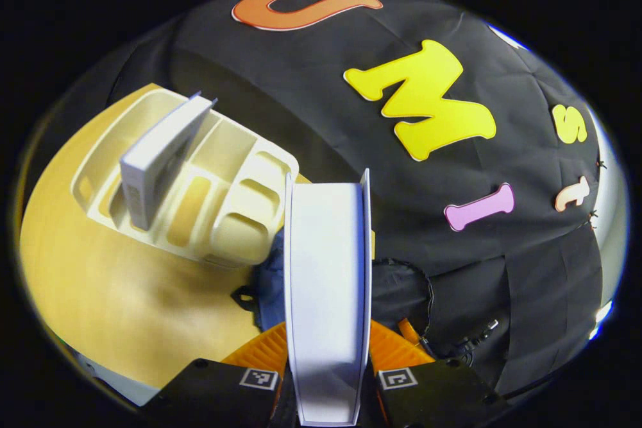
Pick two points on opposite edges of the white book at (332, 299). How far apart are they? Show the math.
Actual size ≈ 4.0 cm
Opposite edges: (284, 299), (371, 299)
Size in pixels = 371 − 284 = 87 px
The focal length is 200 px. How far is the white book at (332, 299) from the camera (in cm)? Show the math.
Distance = focal length × actual size / size in pixels = 200 × 4.0 / 87 = 9.2 cm
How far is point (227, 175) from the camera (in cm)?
38.5
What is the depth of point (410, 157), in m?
0.488
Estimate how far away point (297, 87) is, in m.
0.343
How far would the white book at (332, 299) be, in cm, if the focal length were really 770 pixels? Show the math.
Distance = focal length × actual size / size in pixels = 770 × 4.0 / 87 = 35.4 cm
